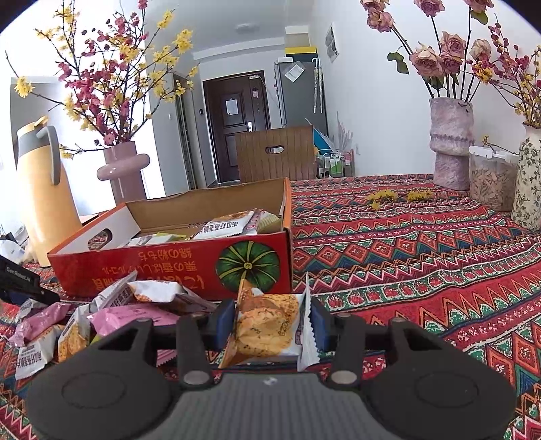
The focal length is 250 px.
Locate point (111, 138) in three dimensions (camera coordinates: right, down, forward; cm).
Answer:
(-36.4, -24.1, 45.1)

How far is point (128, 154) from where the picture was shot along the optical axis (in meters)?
0.518

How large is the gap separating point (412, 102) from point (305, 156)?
589 mm

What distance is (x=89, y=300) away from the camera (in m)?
0.258

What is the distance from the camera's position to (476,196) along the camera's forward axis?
0.411 meters

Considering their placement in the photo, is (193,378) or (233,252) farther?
(233,252)

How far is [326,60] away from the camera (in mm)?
2099

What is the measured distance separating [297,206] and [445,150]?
409 mm

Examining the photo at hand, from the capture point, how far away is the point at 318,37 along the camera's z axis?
2.130m

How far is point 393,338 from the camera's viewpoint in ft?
0.237

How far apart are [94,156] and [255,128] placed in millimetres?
2957

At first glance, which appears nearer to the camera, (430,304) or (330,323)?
(330,323)

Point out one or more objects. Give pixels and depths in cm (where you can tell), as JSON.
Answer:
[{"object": "yellow-and-white snack packet", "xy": [266, 330], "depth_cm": 12.0}, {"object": "lidded jar", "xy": [492, 179]}]

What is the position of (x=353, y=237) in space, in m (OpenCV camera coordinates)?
(0.114, -0.010, 0.335)

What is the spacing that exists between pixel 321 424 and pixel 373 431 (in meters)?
0.011

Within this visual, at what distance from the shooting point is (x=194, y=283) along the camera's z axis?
0.233m

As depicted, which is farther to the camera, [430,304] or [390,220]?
[390,220]

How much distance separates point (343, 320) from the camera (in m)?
0.090
